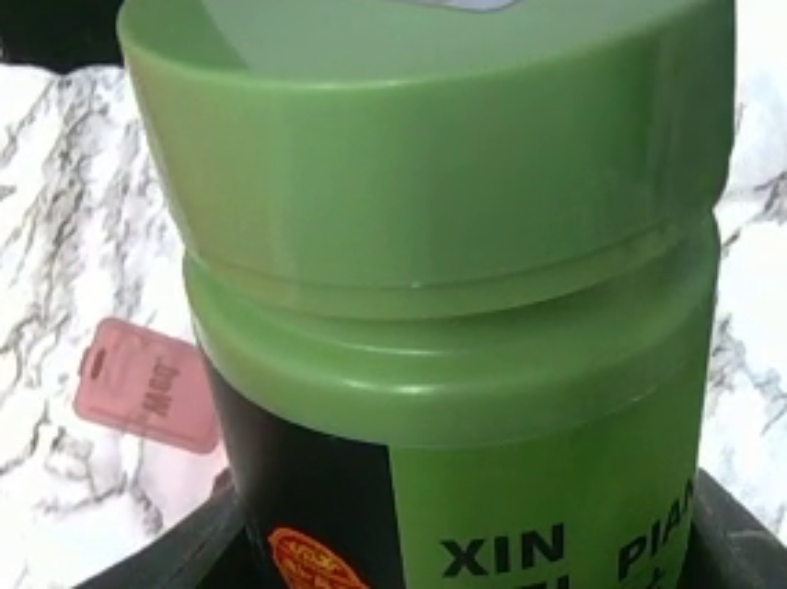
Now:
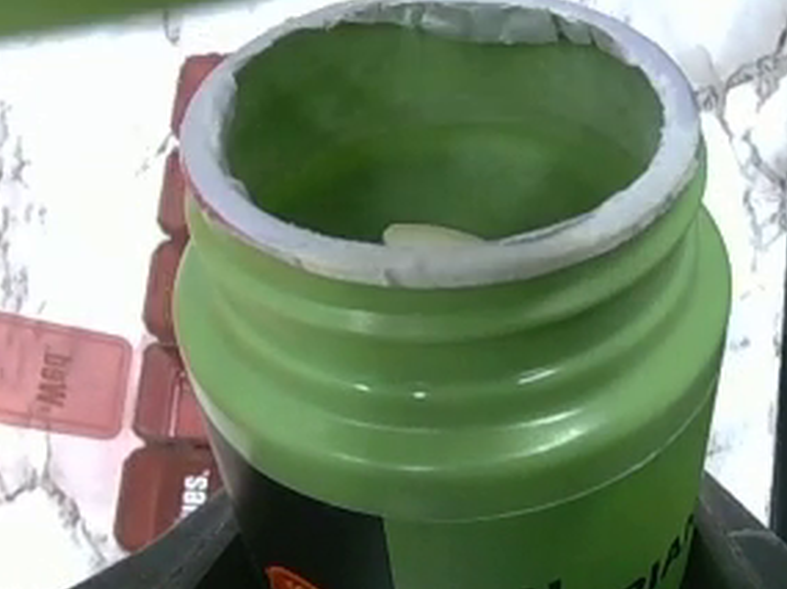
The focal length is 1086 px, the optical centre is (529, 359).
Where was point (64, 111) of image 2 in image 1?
hidden
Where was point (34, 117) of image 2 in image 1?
hidden
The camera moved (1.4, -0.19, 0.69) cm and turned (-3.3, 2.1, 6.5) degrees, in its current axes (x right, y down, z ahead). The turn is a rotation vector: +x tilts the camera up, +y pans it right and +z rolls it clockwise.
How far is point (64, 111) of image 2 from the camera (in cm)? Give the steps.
Same point in image 1: hidden, so can't triangulate
Estimated depth ≈ 33.0 cm
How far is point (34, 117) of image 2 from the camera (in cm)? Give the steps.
Same point in image 1: hidden, so can't triangulate
Estimated depth ≈ 32.9 cm
